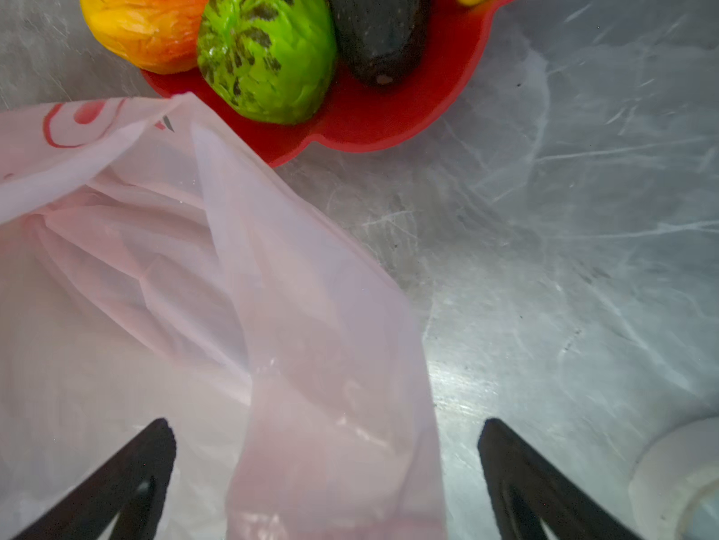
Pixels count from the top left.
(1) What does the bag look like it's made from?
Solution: It seems to be made of thin, translucent plastic.
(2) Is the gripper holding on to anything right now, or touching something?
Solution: It doesn't seem to be gripping anything, though a pinkish plastic bag lies between its two dark fingers.
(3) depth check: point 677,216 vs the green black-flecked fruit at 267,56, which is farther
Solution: point 677,216
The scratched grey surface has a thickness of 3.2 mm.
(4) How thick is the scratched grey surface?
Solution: 3.2 mm
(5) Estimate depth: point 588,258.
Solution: 168 millimetres
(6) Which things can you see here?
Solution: I can see a pinkish plastic bag, a red dish with colorful fruit-like items, a scratched grey metallic surface, a partly visible white round object and two dark gripper fingers.
